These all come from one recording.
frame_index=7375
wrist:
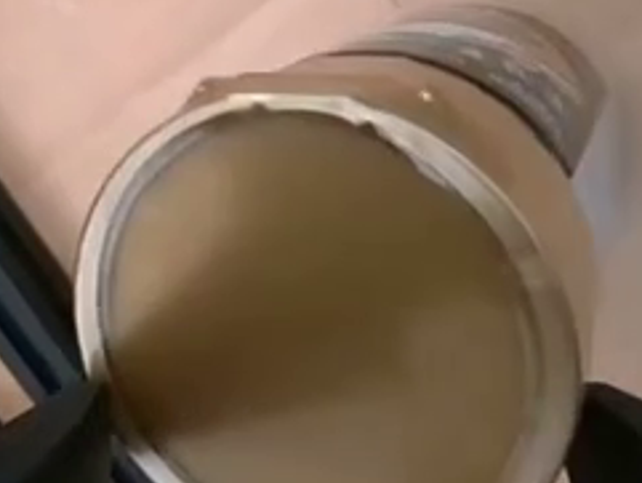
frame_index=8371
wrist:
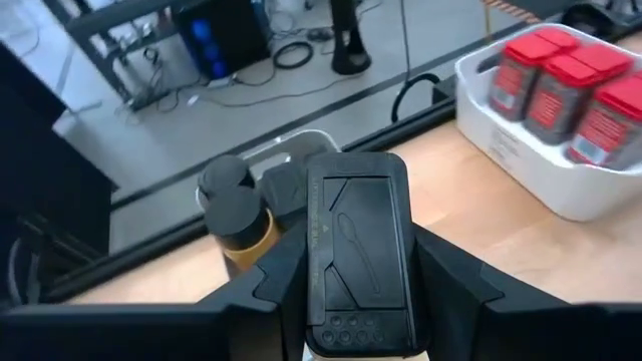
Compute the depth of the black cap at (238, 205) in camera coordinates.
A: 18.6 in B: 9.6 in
B
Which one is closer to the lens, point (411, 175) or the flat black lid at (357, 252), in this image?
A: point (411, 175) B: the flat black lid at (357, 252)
B
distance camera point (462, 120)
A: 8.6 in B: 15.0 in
B
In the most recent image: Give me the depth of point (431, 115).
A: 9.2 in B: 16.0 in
B
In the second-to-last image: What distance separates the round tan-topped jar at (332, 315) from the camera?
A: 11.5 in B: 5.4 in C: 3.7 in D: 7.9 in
C
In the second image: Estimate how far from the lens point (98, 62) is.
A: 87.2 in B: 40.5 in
A
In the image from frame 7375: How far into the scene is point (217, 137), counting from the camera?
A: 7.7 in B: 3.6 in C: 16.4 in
B
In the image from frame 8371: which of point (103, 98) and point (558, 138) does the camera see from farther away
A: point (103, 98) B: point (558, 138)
A
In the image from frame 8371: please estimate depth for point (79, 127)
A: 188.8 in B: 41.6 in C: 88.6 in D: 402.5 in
C
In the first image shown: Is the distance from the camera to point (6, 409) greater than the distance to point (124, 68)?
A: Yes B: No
A
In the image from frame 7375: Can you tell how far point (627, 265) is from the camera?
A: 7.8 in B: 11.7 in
A
